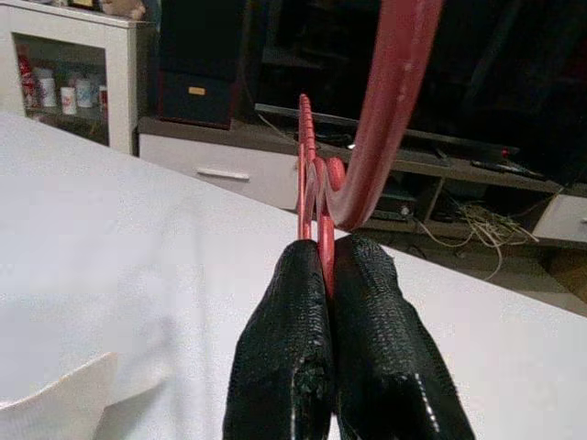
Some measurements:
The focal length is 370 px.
Question: Please identify which of the red bar located at (326, 246) and the spot at (98, 317) is nearest the camera.
Answer: the red bar located at (326, 246)

Question: Which is closest to the camera between the spot at (197, 356) and the spot at (126, 19)?
Answer: the spot at (197, 356)

Question: At what distance from the camera does the spot at (136, 98) appear? A rough figure will do. Say it as you would aloud.
Answer: one hundred nine centimetres

Question: The red bar located at (326, 246) and the spot at (197, 356): distance? A rough figure will do. Say it as you would aloud.
Answer: twenty-three centimetres

